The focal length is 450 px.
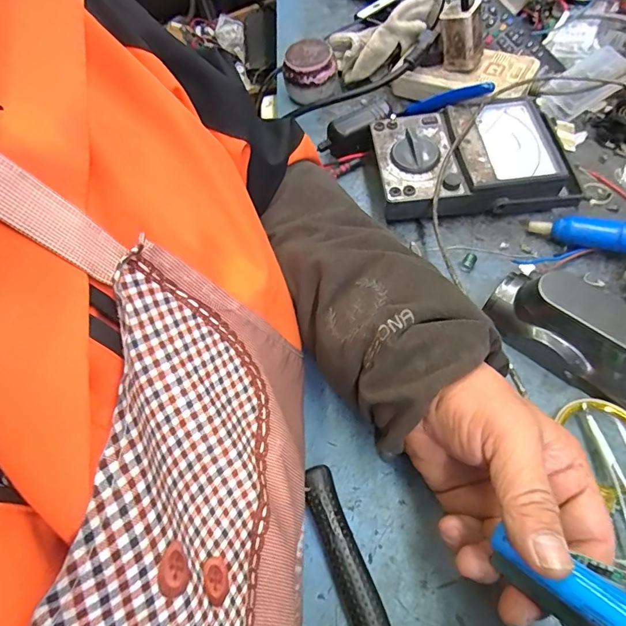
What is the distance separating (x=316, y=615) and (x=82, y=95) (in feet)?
1.04

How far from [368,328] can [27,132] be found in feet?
0.62

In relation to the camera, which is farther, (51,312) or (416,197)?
(416,197)

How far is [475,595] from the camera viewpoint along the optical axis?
0.29 metres

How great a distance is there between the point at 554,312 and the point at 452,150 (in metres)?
0.19

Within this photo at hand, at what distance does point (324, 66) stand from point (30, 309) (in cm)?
46.4

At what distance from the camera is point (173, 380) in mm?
193

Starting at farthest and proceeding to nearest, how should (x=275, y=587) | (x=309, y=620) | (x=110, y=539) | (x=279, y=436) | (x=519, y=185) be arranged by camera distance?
(x=519, y=185)
(x=309, y=620)
(x=279, y=436)
(x=275, y=587)
(x=110, y=539)

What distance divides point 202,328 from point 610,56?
0.55 metres

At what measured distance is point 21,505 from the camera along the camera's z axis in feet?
0.48

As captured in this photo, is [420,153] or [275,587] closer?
[275,587]

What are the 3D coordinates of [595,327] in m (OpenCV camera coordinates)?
(0.201, 0.010, 0.322)

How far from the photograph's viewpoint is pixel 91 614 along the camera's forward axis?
0.13 m

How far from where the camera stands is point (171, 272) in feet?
0.68

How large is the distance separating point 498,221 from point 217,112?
29.3cm

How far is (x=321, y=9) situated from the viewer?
26.65 inches

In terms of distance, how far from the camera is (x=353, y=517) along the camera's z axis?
0.32 meters

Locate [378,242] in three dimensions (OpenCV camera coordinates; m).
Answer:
(0.045, -0.048, 0.311)

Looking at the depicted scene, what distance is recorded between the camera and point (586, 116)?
19.99 inches

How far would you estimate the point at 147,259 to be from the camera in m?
0.20

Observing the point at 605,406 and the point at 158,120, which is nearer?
the point at 158,120

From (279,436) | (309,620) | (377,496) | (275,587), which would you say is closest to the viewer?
(275,587)

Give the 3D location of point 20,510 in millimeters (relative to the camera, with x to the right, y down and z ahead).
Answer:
(-93, 63, 145)
